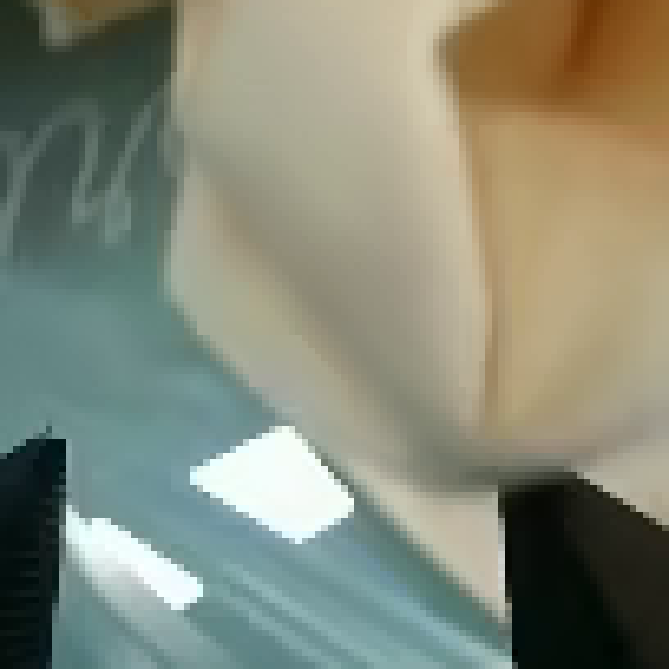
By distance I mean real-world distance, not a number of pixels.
> What's the straight distance from the spot at pixel (134, 495) over to the spot at pixel (141, 508)?
0.2 cm
> I need to know if the spot at pixel (265, 468) is closer than 50 cm to the camera.
a. Yes
b. No
a
> From this vantage point, how far off is the spot at pixel (200, 646)?
a. 87.2 cm
b. 43.6 cm
c. 21.8 cm
c
> Estimate the camera's range to the spot at pixel (134, 495).
a. 14.2 cm
b. 20.5 cm
c. 29.5 cm
d. 9.8 cm
b
> How far away does the spot at pixel (331, 521) sit from the point where this was shot?
a. 22.5 cm
b. 13.9 cm
c. 59.0 cm
d. 36.5 cm
a
> Are the camera and the spot at pixel (141, 508) more than 40 cm apart?
a. Yes
b. No
b
